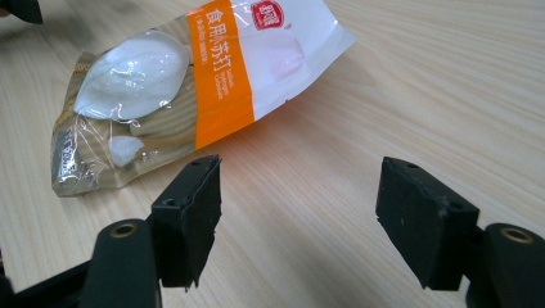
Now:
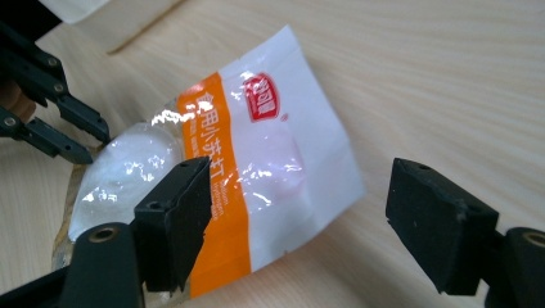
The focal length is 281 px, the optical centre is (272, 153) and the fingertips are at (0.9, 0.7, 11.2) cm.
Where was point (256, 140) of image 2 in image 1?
[262, 42]
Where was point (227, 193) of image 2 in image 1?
[233, 79]
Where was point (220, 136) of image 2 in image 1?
[228, 40]
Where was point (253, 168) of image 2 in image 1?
[259, 60]
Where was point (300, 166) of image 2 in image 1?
[300, 54]
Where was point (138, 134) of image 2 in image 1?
[146, 40]
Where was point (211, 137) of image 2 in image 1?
[219, 41]
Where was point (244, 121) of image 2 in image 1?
[251, 30]
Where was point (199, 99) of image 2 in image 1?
[209, 14]
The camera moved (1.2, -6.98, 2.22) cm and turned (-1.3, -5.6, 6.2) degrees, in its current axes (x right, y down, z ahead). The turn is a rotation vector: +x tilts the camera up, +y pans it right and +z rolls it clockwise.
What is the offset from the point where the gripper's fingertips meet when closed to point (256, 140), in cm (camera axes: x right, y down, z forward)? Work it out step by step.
In image 1: (262, 42)
Lens distortion: small
With the camera's turn undone = (262, 42) rotated by (1.3, 5.6, -6.2) degrees = (277, 35)
Parallax in y = 35 − 140 = -105 px
Pixels from centre = 35 − 153 = -118 px
Depth = (focal length × move down − pixels from centre × move ahead) / parallax = (281 × (-6.98) − (-118) × 2.22) / (-105) = (-1961.38 − (-261.96)) / (-105) = -1699.42 / (-105) = 16.2 cm
Right of the camera = (x − centre x) × depth / focal length = (256 − 272) × 16.2 / 281 = -0.9 cm
Down from the camera = (y − centre y) × depth / focal length = (140 − 153) × 16.2 / 281 = -0.7 cm
Offset = (right, down, depth) − fingertips = (-0.9, -0.7, 16.2) − (0.9, 0.7, 11.2) = (-1.8, -1.4, 5.0) cm
Between the fingers? no
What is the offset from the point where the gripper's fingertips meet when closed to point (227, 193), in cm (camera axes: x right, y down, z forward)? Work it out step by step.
In image 1: (233, 79)
Lens distortion: small
With the camera's turn undone = (233, 79) rotated by (1.3, 5.6, -6.2) degrees = (252, 76)
Parallax in y = 76 − 193 = -117 px
Pixels from centre = 76 − 153 = -77 px
Depth = (focal length × move down − pixels from centre × move ahead) / parallax = (281 × (-6.98) − (-77) × 2.22) / (-117) = (-1961.38 − (-170.94)) / (-117) = -1790.44 / (-117) = 15.3 cm
Right of the camera = (x − centre x) × depth / focal length = (227 − 272) × 15.3 / 281 = -2.5 cm
Down from the camera = (y − centre y) × depth / focal length = (193 − 153) × 15.3 / 281 = 2.2 cm
Offset = (right, down, depth) − fingertips = (-2.5, 2.2, 15.3) − (0.9, 0.7, 11.2) = (-3.4, 1.5, 4.1) cm
Between the fingers? no
